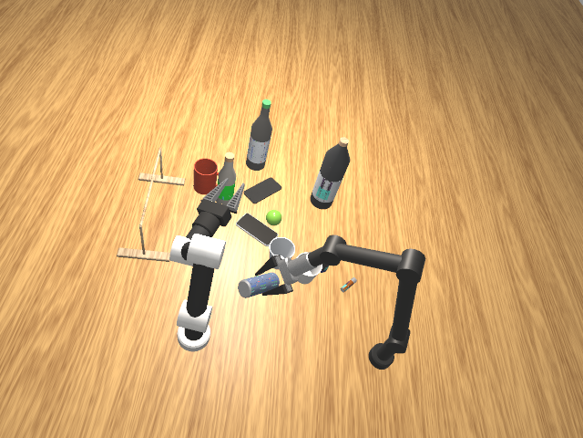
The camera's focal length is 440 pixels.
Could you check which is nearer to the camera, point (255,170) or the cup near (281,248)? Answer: The cup near (281,248).
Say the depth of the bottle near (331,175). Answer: 1.51 metres.
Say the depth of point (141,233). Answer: 1.29 metres.
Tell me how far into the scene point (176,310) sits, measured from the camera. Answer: 1.30 metres.
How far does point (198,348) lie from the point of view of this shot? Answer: 1.22 metres.
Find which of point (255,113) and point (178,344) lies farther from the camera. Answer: Point (255,113).
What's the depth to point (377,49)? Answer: 2.44 metres.
